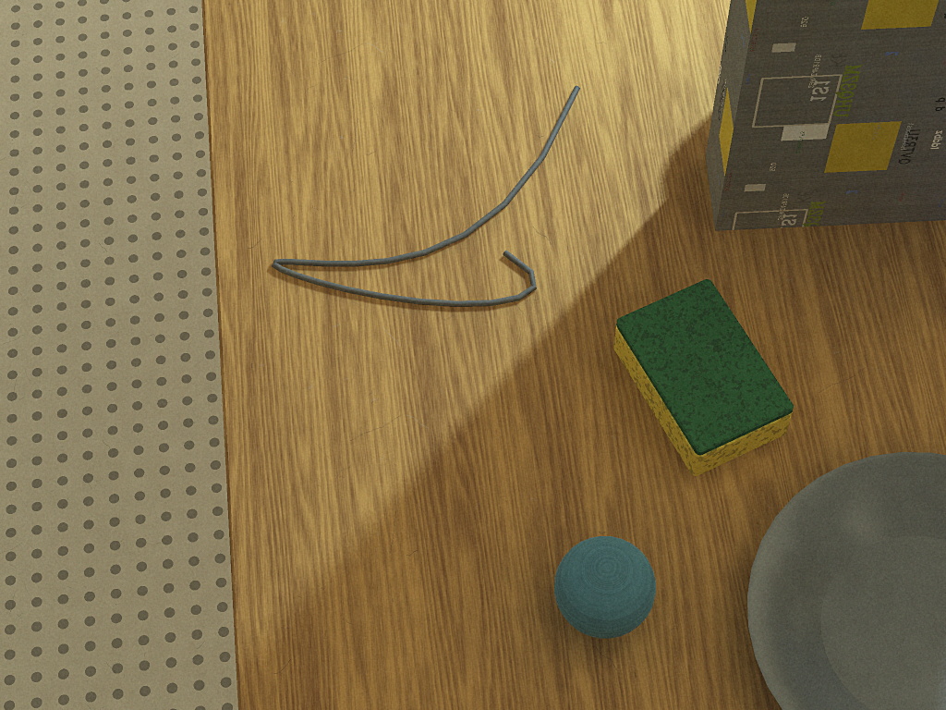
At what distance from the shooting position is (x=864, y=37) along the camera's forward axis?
3.464ft

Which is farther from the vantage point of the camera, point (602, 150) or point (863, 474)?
point (602, 150)

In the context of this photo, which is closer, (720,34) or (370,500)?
(370,500)

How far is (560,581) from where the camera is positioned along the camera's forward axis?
106.1 cm

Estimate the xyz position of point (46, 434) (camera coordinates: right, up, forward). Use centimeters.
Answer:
(-49.1, -9.2, 221.4)

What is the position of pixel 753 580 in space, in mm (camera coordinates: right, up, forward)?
(157, -126, 1078)

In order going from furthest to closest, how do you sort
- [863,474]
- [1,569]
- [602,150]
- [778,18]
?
[1,569]
[602,150]
[863,474]
[778,18]

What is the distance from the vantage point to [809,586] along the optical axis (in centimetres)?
109.3

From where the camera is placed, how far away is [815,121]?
3.682 ft

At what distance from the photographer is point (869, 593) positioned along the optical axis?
3.593 ft

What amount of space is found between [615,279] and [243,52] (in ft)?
0.998

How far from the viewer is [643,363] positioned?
1135 mm

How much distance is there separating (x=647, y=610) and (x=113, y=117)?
1544mm

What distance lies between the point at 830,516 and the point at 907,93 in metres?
0.246

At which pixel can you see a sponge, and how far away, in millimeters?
(702, 376), 1130 millimeters

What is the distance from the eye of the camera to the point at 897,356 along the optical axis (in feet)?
3.855

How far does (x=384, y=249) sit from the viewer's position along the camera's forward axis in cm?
121.7

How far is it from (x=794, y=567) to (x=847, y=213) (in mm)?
246
